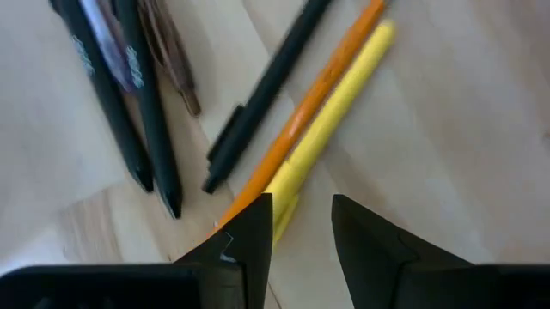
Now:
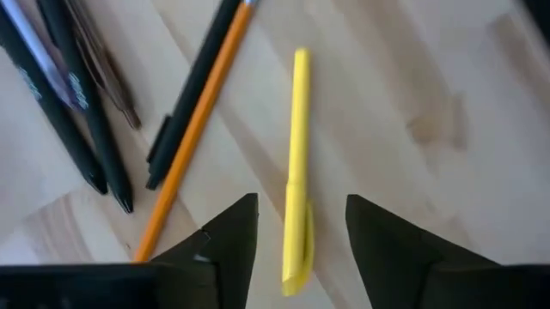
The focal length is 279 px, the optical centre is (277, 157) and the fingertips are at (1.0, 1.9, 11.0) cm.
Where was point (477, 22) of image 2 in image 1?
out of view
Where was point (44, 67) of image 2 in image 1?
[100, 38]
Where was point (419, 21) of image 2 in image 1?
out of view
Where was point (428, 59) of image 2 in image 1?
out of view
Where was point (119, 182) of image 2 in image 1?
[167, 179]
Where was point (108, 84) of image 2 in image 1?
[169, 60]
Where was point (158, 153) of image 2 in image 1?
[223, 148]
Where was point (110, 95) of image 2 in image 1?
[169, 74]
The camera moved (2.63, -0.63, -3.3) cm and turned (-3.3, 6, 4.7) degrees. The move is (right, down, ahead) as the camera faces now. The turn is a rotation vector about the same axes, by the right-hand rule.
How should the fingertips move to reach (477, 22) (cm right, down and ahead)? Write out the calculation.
In image 1: out of view, so can't triangulate
Estimated depth ≈ 16.3 cm
Right of the camera ≈ 11.9 cm
Down from the camera ≈ -8.0 cm
Offset = (right, down, depth) − fingertips = (11.9, -8.0, 16.3) − (1.0, 1.9, 11.0) = (10.9, -9.9, 5.3) cm
Between the fingers? no
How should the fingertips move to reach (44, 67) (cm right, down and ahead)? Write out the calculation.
In image 1: (100, 38)
Lens distortion: small
With the camera's turn undone = (100, 38) rotated by (3.3, -6, -4.7) degrees = (39, 26)
Parallax in y = 26 − 67 = -41 px
Pixels from centre = 26 − 157 = -131 px
Depth = (focal length × move down − pixels from centre × move ahead) / parallax = (279 × (-0.63) − (-131) × (-3.3)) / (-41) = (-175.77 − 432.3) / (-41) = -608.07 / (-41) = 14.8 cm
Right of the camera ≈ -12.5 cm
Down from the camera ≈ -4.9 cm
Offset = (right, down, depth) − fingertips = (-12.5, -4.9, 14.8) − (1.0, 1.9, 11.0) = (-13.5, -6.8, 3.8) cm
Between the fingers? no
